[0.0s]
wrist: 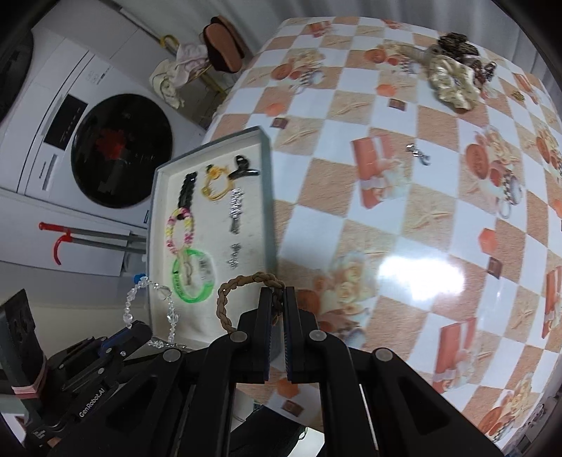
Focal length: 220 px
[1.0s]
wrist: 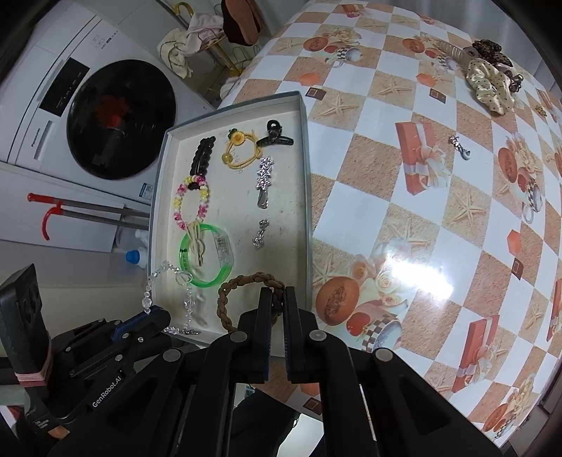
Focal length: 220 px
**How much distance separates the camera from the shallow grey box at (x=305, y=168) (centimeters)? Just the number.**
21.0

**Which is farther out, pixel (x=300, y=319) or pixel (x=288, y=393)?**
pixel (x=288, y=393)

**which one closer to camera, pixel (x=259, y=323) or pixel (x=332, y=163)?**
pixel (x=259, y=323)

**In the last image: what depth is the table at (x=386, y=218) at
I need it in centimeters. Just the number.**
20.1

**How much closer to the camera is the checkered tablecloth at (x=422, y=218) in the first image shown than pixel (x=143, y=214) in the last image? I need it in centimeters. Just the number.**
49.1

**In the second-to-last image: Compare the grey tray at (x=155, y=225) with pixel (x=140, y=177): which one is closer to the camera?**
grey tray at (x=155, y=225)

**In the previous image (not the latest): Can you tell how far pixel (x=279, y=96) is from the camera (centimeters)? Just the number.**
29.9

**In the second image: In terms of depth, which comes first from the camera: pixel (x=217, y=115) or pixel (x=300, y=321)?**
pixel (x=300, y=321)

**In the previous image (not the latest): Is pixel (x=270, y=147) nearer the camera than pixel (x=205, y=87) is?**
yes

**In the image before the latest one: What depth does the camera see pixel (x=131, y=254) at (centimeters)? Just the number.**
89.6

